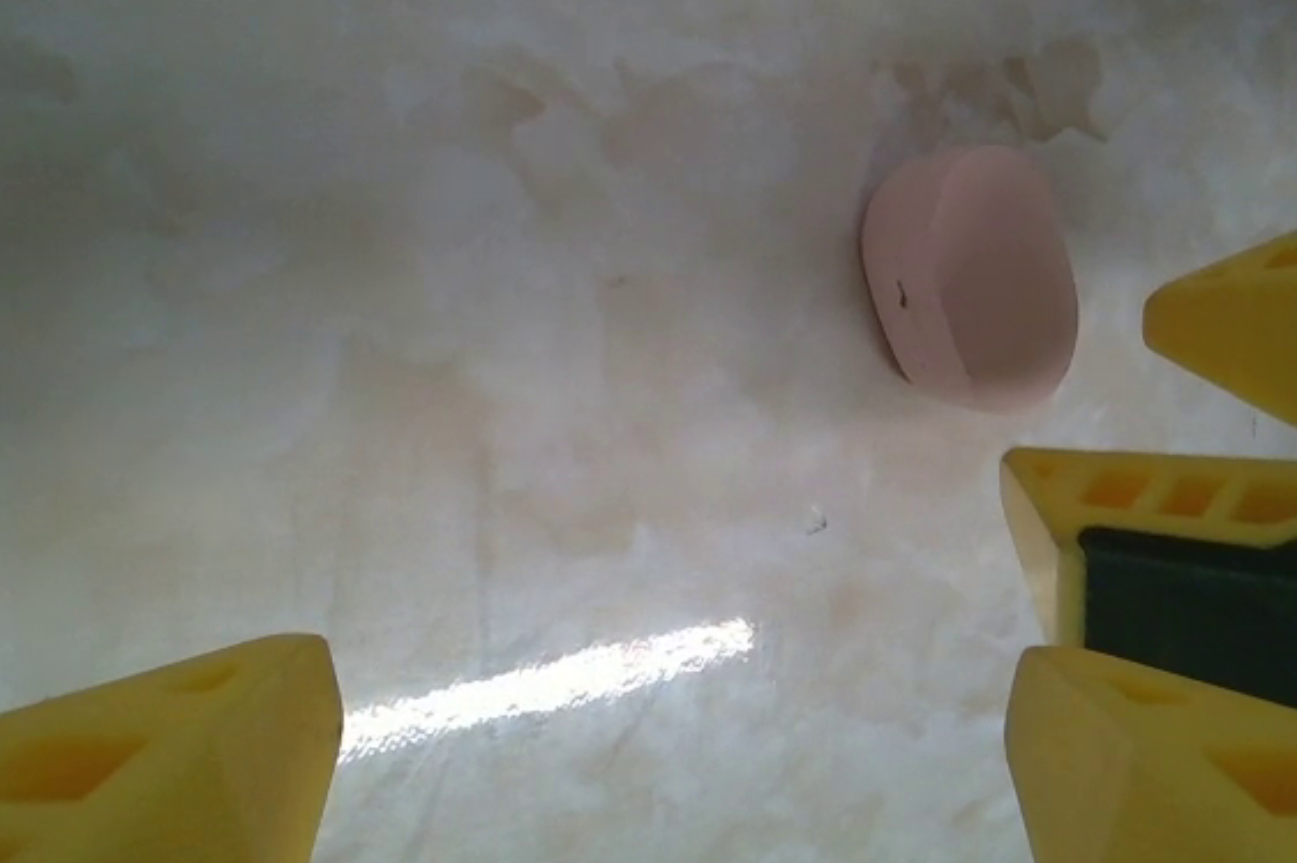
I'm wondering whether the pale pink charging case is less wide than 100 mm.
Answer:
yep
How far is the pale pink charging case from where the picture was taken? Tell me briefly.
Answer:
About 184 mm from the camera.
